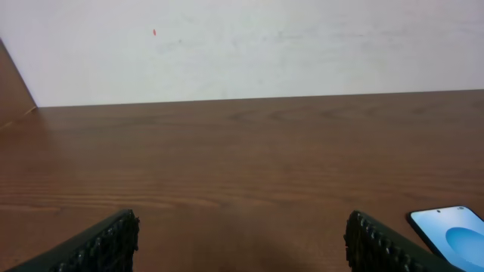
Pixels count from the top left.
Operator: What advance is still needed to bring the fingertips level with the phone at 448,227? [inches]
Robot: approximately 5.0 in
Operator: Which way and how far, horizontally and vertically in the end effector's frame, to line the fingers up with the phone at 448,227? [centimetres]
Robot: right by 22.6 cm and down by 13.6 cm
